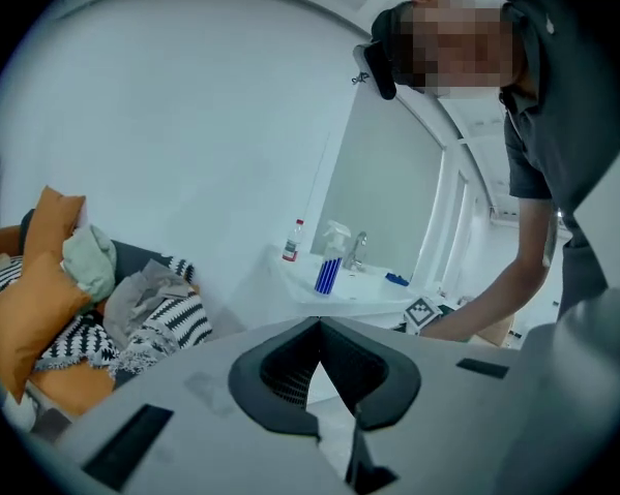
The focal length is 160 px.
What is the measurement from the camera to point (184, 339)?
1.373 ft

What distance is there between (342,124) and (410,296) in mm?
1139

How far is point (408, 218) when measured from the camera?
1.48 meters

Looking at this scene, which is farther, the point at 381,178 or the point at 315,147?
the point at 381,178

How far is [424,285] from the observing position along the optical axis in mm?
1611

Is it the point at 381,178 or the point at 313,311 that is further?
the point at 381,178

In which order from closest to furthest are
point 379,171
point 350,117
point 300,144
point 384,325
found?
point 384,325, point 300,144, point 350,117, point 379,171

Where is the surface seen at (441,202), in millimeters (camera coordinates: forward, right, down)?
(1575, 1673, -570)

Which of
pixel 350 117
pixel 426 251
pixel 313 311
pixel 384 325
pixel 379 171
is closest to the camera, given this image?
pixel 313 311

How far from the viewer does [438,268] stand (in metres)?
2.02

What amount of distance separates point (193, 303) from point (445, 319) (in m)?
0.88

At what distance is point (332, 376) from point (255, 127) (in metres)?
0.97

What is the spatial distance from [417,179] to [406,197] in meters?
0.31

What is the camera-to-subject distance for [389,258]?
1501mm

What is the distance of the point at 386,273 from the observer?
1168 millimetres

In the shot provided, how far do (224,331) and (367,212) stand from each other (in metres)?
1.38

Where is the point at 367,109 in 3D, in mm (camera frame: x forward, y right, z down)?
(1005, 489, -1187)

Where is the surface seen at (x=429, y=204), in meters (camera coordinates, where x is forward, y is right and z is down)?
(1.594, 1.468, -0.529)

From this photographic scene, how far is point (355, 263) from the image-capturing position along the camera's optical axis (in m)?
0.97

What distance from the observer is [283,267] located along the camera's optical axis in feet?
2.03

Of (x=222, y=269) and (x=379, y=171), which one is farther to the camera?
(x=379, y=171)

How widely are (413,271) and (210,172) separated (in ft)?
7.34

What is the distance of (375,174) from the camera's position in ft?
3.89
